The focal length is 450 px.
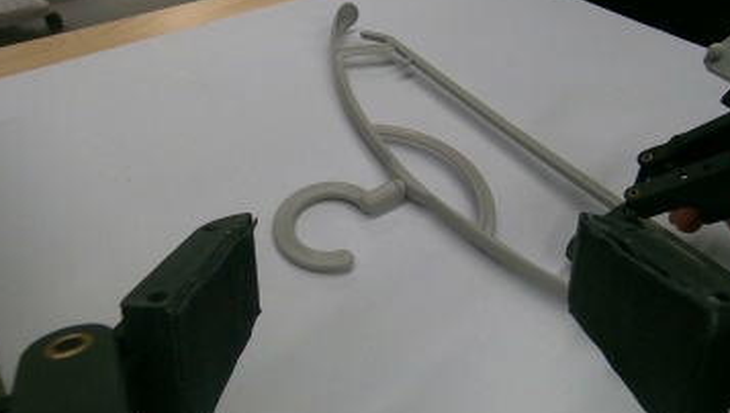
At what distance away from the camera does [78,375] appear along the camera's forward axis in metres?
0.06

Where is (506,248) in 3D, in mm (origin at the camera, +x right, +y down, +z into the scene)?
(79, 24, 249)

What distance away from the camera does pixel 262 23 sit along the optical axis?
42.9cm

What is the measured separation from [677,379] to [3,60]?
50.2cm

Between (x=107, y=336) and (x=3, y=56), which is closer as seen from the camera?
(x=107, y=336)

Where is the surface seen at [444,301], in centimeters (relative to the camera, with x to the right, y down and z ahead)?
(4.1, 4.9, 22.9)

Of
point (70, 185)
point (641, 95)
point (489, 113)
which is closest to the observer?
point (70, 185)

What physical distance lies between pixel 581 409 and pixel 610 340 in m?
0.14

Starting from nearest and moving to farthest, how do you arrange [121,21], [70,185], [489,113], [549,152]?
1. [70,185]
2. [549,152]
3. [489,113]
4. [121,21]

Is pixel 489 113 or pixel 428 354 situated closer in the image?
pixel 428 354

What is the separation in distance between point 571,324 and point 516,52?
29.1cm

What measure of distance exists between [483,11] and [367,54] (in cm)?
17.0

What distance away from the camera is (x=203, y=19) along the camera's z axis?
1.505ft

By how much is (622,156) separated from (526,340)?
0.606 feet

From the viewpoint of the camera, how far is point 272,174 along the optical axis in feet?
0.94

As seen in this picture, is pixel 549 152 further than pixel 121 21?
No

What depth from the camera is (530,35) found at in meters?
0.45

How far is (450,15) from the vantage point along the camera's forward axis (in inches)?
18.49

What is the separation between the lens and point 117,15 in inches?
66.81

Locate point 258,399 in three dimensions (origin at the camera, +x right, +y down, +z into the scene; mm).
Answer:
(-46, 83, 189)

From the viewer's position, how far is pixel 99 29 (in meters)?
0.43

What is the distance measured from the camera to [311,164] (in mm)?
295

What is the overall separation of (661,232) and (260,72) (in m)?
0.31
